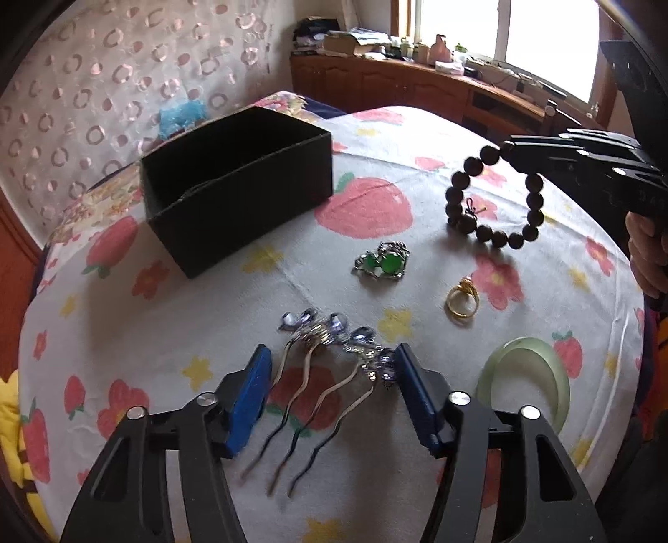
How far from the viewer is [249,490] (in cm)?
8.7

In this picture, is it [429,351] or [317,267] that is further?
[317,267]

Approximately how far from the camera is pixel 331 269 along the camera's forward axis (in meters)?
0.158

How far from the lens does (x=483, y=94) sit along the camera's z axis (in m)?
0.800

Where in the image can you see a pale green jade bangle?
[526,376]

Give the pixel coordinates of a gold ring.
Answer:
(459, 299)

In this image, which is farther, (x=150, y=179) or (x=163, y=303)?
(x=150, y=179)

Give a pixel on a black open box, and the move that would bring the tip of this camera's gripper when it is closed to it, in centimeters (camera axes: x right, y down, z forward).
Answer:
(234,184), offset (-5.7, -9.2, 0.1)

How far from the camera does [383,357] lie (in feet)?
0.386

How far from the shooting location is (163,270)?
0.162 m

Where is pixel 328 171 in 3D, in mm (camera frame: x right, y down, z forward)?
(-3, -82, 173)

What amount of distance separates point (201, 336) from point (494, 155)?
0.206 m

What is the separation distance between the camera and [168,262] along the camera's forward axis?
0.166 m

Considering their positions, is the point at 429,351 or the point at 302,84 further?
the point at 302,84

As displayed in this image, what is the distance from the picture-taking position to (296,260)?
0.162 metres

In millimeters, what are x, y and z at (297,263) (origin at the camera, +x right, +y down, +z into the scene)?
(-23, -13, 161)

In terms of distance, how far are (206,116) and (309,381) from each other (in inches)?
81.69

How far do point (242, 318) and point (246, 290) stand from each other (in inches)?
0.73

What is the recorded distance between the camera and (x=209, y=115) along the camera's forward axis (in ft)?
4.788

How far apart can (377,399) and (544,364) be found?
11.0 cm
